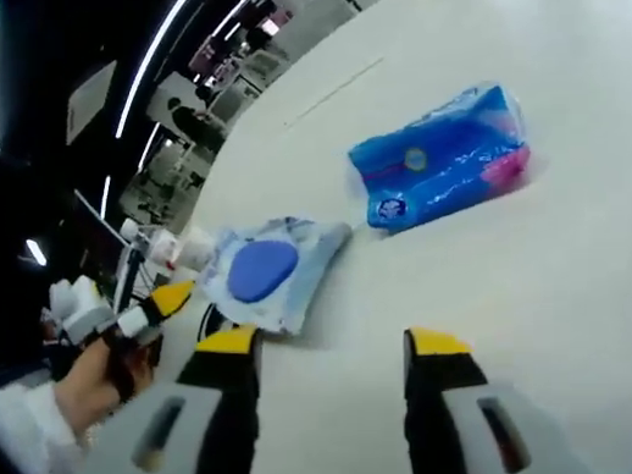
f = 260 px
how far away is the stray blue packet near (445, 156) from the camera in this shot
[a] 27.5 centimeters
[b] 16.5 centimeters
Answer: b
